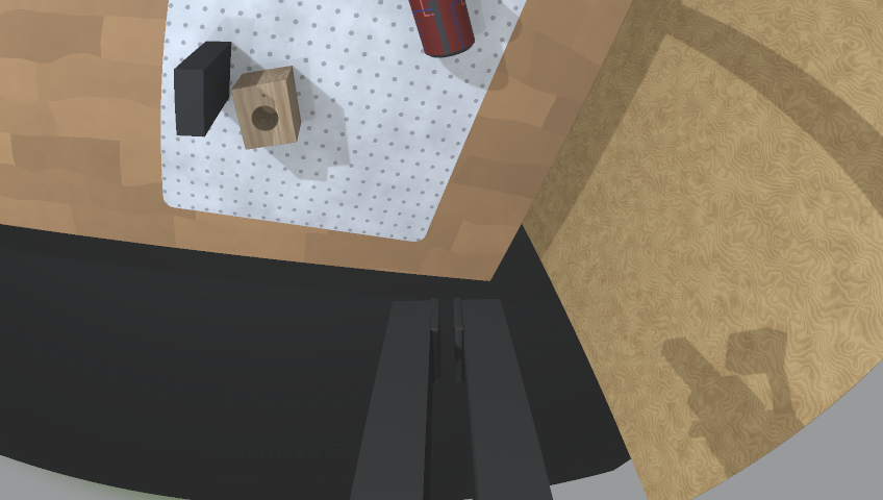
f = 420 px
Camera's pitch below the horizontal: 46 degrees
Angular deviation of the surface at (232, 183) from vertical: 90 degrees
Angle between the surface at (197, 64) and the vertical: 0 degrees
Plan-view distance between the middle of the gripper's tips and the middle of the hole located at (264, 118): 0.143 metres
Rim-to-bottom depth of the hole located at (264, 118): 0.045 metres
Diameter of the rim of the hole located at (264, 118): 0.028 metres
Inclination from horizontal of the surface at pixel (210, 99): 90 degrees
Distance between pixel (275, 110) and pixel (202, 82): 0.127 metres
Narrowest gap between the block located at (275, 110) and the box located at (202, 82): 0.014 metres
